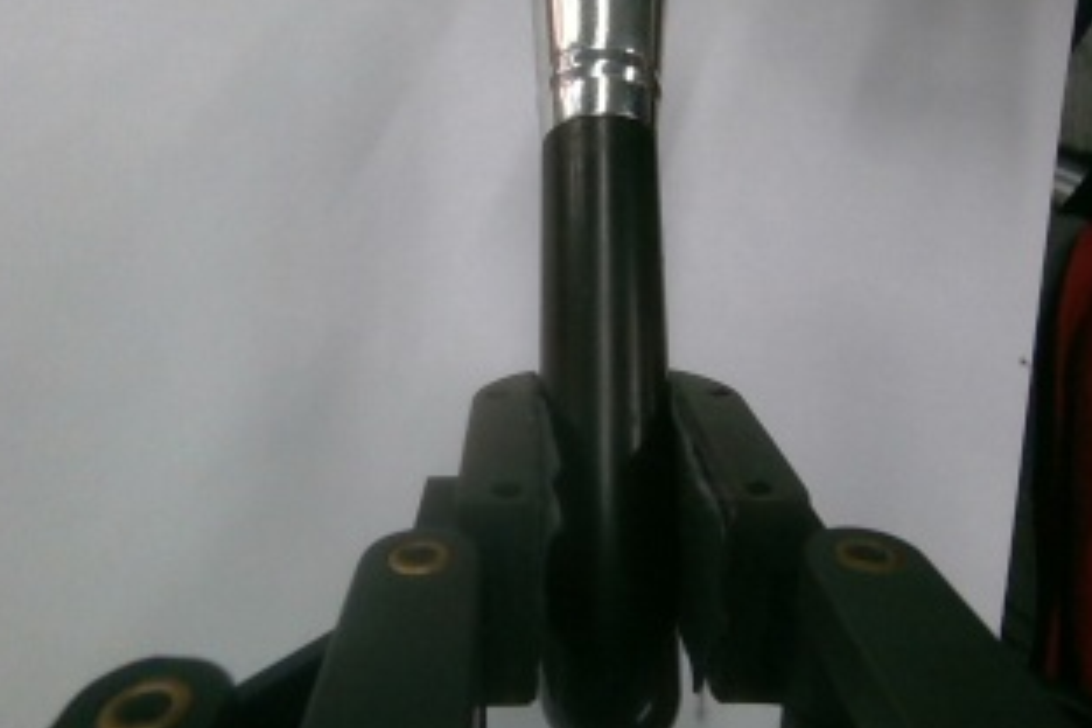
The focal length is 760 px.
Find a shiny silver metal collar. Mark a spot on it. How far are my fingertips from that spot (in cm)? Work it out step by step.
Where the fingertips would meet: at (594, 438), depth: about 11.4 cm
Shiny silver metal collar: at (596, 5), depth: about 9.2 cm
Ahead = object depth - fingertip depth = 9.2 - 11.4 = -2.2 cm
Right of the fingertips: about -0.1 cm
Down from the fingertips: about -5.4 cm
Total distance = sqrt(ahead^2 + right^2 + down^2) = sqrt((-2.2)^2 + (-0.1)^2 + (-5.4)^2) = 5.8 cm
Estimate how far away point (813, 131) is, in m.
0.216
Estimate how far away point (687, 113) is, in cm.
21.1
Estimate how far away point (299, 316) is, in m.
0.166
